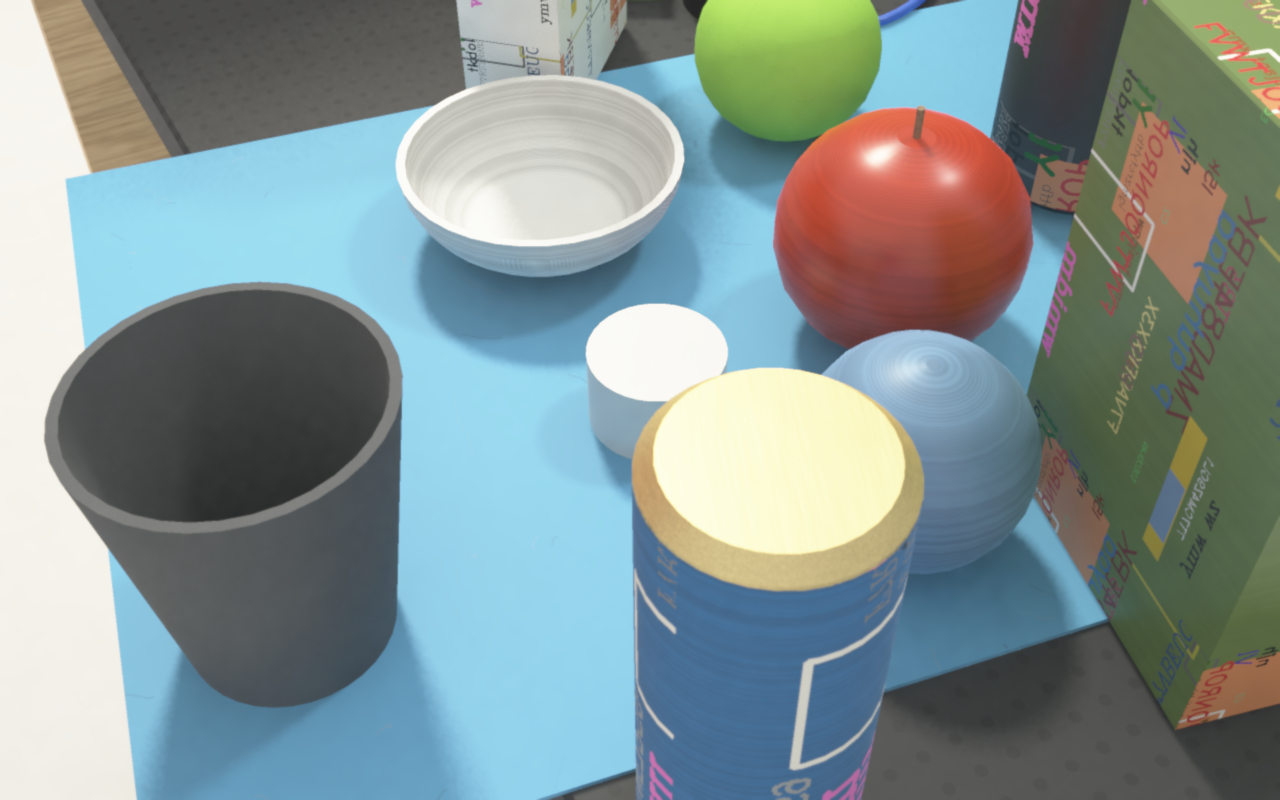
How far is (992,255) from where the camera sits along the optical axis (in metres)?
0.421

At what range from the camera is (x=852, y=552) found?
0.244 meters

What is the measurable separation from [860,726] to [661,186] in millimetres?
261

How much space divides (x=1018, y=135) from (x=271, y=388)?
27.9 cm

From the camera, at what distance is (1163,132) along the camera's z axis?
0.323m

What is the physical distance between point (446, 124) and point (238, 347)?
174 mm

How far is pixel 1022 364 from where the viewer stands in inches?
18.33

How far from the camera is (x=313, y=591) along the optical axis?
0.338 metres

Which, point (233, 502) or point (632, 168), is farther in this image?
point (632, 168)

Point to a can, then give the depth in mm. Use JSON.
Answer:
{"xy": [766, 585], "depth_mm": 242}

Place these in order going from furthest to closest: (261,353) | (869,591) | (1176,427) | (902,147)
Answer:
(902,147)
(261,353)
(1176,427)
(869,591)

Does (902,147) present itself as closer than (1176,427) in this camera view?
No

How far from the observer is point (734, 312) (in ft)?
1.588

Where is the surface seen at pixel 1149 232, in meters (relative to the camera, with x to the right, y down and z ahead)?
(0.120, -0.039, 0.337)

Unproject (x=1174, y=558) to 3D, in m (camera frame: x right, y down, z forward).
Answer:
(0.132, 0.039, 0.354)

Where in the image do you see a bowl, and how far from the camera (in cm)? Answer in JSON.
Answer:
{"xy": [540, 173], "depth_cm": 53.2}

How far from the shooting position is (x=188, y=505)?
38.6 centimetres

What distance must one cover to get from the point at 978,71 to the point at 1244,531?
0.311 metres

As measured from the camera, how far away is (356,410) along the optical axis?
37.3cm
